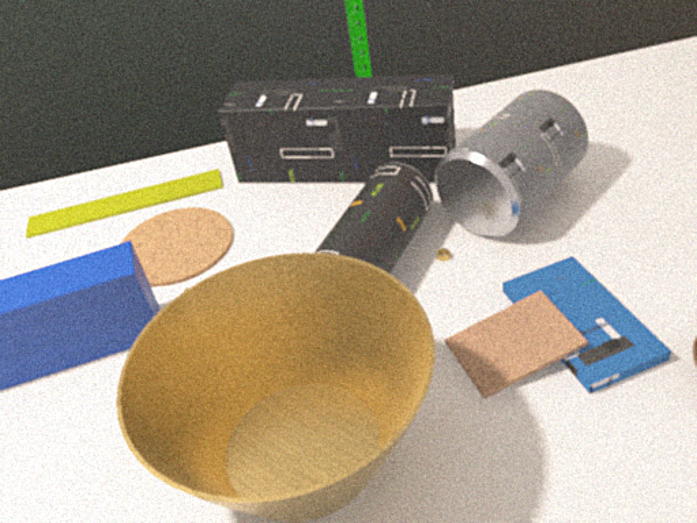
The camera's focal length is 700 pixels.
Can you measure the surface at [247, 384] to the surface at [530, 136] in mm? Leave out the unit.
268
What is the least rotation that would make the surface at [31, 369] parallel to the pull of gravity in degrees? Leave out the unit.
0
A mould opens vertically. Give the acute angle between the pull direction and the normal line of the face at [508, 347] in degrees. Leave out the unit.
9
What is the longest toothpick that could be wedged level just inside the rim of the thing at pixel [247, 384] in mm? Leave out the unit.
160
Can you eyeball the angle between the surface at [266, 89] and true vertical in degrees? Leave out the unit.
90
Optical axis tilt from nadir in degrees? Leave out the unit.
50
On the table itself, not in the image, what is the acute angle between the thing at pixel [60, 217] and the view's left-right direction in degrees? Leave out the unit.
14
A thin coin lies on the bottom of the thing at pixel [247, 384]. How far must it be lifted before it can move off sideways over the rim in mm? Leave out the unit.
78
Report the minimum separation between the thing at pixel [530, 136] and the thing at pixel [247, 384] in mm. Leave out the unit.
137
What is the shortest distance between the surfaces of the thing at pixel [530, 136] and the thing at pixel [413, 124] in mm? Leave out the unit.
19
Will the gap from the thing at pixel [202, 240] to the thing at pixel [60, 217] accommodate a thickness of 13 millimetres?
Yes.
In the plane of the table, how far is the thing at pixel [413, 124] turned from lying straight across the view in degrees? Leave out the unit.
11
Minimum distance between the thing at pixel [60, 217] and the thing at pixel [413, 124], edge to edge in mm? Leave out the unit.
14
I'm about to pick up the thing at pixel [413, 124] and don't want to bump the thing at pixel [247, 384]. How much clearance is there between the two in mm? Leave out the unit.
191
